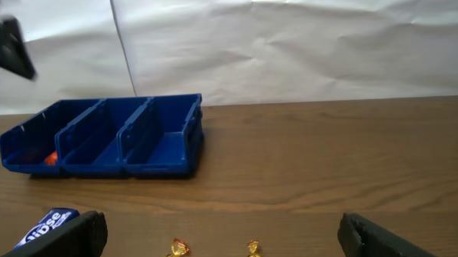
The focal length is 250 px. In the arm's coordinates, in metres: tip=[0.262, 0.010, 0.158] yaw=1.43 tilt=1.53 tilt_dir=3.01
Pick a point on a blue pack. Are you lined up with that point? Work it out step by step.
Blue pack: at (59, 215)
Going straight down, the gripper lands: below the image
Offset right in the image ≈ -0.219 m
Offset up in the image ≈ 0.142 m
Image right, in the arm's axes = (cos(yaw), sin(yaw)) = (cos(1.43), sin(1.43)) = (0.140, 0.990)
Image up, in the arm's axes = (-sin(yaw), cos(yaw)) = (-0.990, 0.140)
Move = offset right × image right + offset up × image up = -0.219 × (0.140, 0.990) + 0.142 × (-0.990, 0.140) = (-0.171, -0.197) m
Goal = tip + move = (0.262, 0.010) + (-0.171, -0.197) = (0.091, -0.187) m
Distance to move = √((-0.171)² + (-0.197)²) = 0.261 m
Lined up (within 0.02 m)? 0.261 ≥ 0.02, so no
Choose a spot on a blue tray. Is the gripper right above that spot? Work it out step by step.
Blue tray: at (135, 135)
Going straight down, the gripper lands: below the image
Offset right in the image ≈ -0.156 m
Offset up in the image ≈ 0.269 m
Image right, in the arm's axes = (cos(yaw), sin(yaw)) = (cos(1.43), sin(1.43)) = (0.140, 0.990)
Image up, in the arm's axes = (-sin(yaw), cos(yaw)) = (-0.990, 0.140)
Move = offset right × image right + offset up × image up = -0.156 × (0.140, 0.990) + 0.269 × (-0.990, 0.140) = (-0.288, -0.117) m
Goal = tip + move = (0.262, 0.010) + (-0.288, -0.117) = (-0.026, -0.107) m
Distance to move = √((-0.288)² + (-0.117)²) = 0.311 m
Lined up (within 0.02 m)? 0.311 ≥ 0.02, so no
